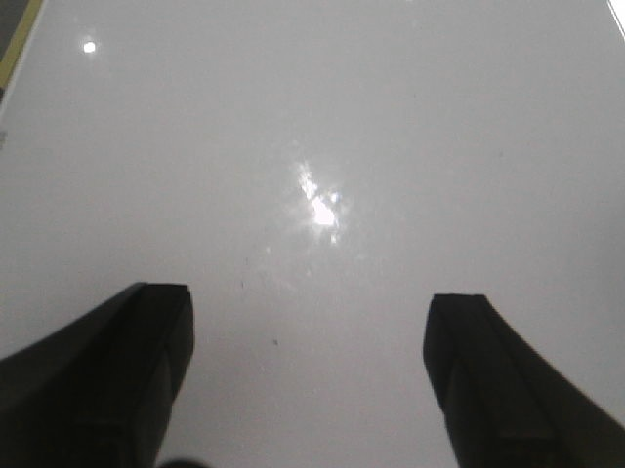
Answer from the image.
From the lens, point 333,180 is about 39.3cm away.
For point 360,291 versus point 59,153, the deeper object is point 59,153.
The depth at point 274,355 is 32.8cm.
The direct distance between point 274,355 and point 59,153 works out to 28.5cm.
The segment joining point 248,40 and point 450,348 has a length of 45.8cm.
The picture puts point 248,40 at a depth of 49.3cm.
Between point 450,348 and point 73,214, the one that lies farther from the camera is point 73,214.
